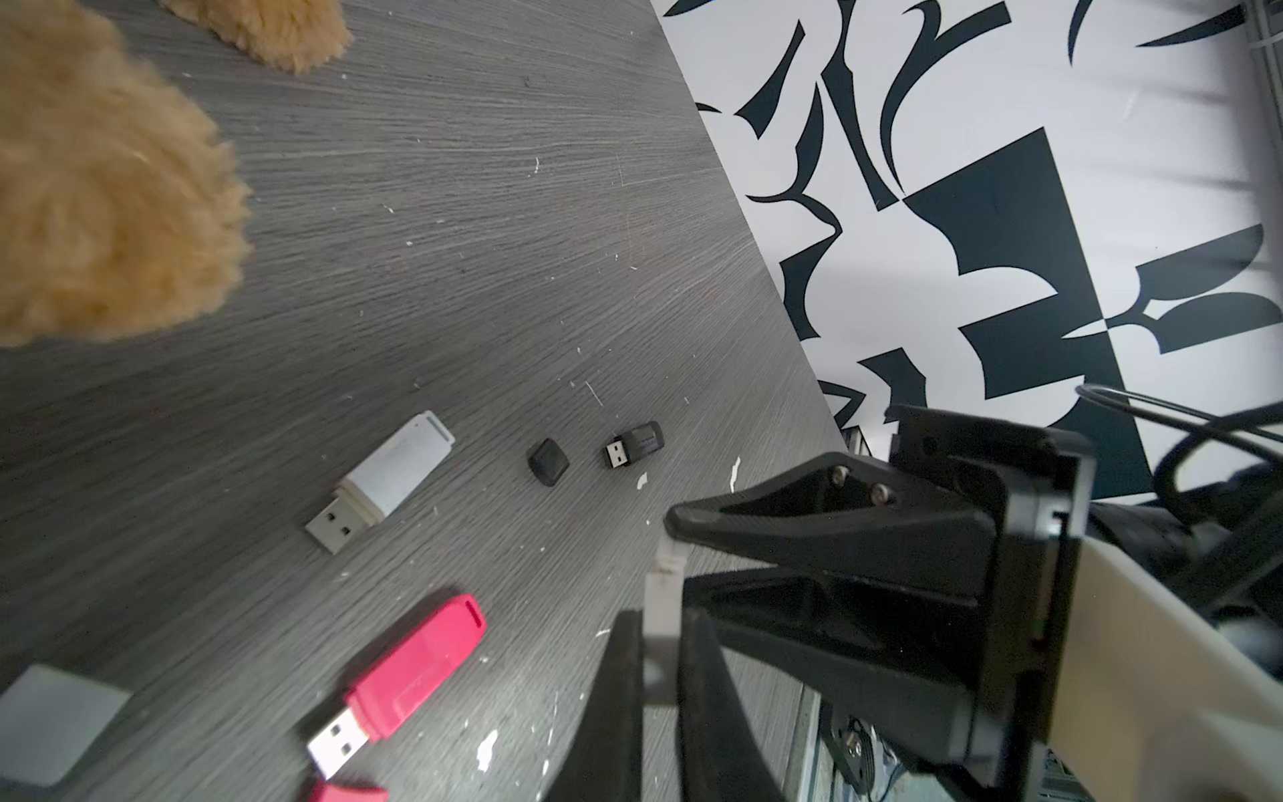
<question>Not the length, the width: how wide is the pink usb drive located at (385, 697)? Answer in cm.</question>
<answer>1.9</answer>
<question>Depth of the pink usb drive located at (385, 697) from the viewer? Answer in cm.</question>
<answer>13.6</answer>
